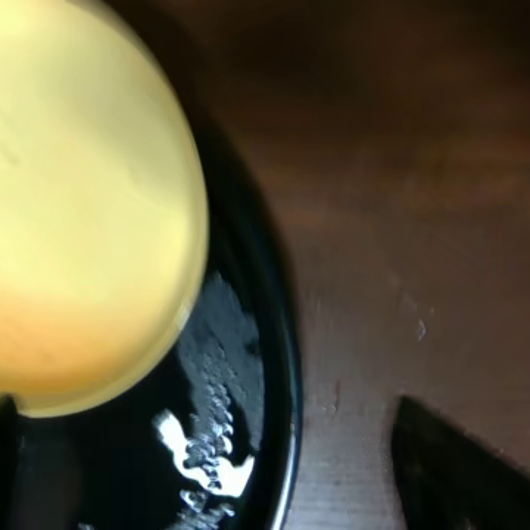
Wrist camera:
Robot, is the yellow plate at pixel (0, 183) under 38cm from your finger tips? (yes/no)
Yes.
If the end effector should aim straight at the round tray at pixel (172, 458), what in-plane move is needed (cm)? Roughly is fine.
Left: 1cm, down: 11cm.
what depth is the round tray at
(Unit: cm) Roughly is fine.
23cm.
